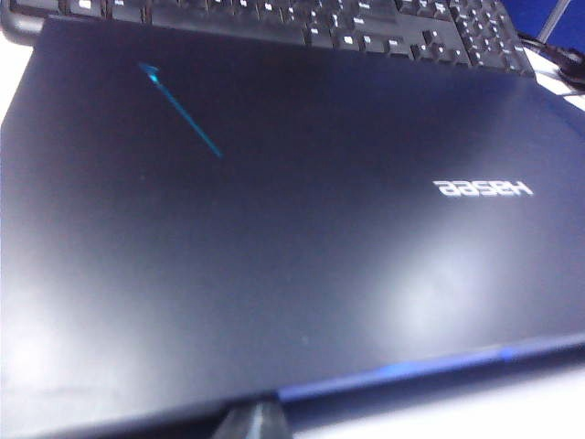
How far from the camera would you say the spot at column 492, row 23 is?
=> 0.413 m
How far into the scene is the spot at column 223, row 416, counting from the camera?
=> 0.094 m
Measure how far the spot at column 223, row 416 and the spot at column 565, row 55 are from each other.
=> 0.520 m
